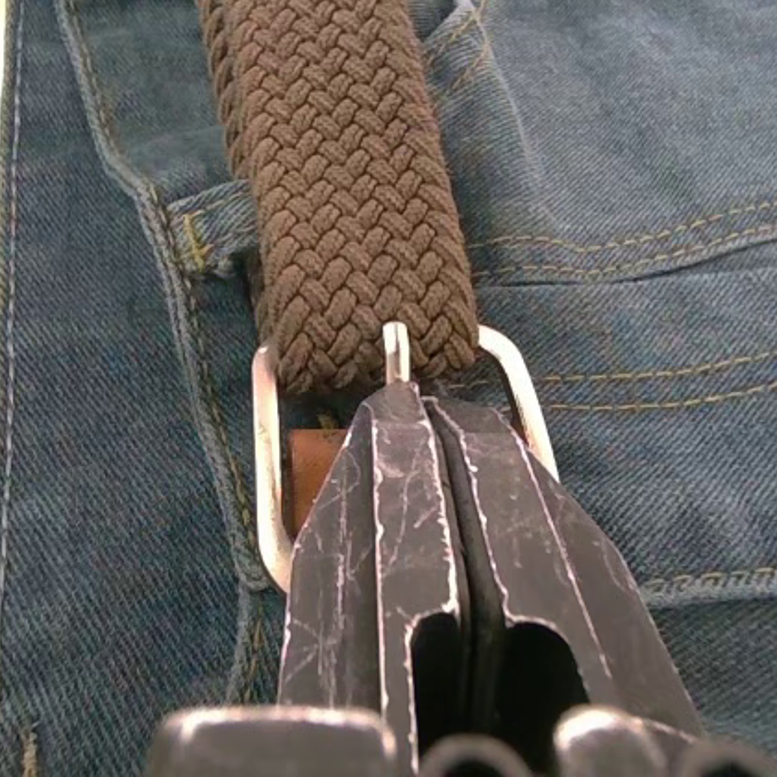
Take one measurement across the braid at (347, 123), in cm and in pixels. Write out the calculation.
Real size: about 3.8 cm
Edge pixels: (227, 148), (432, 106)
Apparent size = sqrt((432 - 227)^2 + (148 - 106)^2) = 209 px
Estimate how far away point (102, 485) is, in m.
0.117
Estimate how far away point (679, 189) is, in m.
0.157
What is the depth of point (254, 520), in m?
0.111
